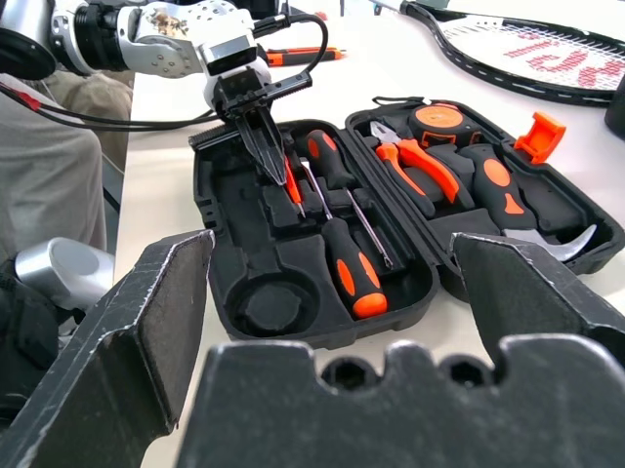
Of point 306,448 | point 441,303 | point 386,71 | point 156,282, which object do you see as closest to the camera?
point 306,448

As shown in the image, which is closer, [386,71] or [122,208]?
[122,208]

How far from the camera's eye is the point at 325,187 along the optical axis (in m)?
0.324

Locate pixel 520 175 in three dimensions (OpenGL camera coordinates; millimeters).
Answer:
(178, 44, -323)

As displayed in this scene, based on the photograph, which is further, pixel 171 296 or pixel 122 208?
pixel 122 208

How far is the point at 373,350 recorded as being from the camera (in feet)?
0.780

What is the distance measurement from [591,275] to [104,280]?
0.494 m

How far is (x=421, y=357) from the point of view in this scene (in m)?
0.049

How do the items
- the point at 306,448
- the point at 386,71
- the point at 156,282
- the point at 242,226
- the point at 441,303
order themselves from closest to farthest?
1. the point at 306,448
2. the point at 156,282
3. the point at 441,303
4. the point at 242,226
5. the point at 386,71

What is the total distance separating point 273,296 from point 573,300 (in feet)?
0.649

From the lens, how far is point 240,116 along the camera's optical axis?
0.322 metres

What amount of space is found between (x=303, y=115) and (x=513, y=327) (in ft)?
1.385

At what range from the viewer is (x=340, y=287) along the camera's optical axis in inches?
9.80

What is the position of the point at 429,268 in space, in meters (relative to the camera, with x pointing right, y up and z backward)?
(0.076, -0.025, -0.244)

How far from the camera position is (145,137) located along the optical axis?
16.87 inches

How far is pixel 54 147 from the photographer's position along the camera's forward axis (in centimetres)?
71.8

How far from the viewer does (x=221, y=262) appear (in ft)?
0.850

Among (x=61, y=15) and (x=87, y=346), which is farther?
(x=61, y=15)

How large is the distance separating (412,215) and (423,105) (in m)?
0.177

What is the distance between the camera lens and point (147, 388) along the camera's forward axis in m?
0.064

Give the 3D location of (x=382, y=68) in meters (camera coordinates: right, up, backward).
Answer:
(0.110, 0.238, -0.573)

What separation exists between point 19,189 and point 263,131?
0.623 meters
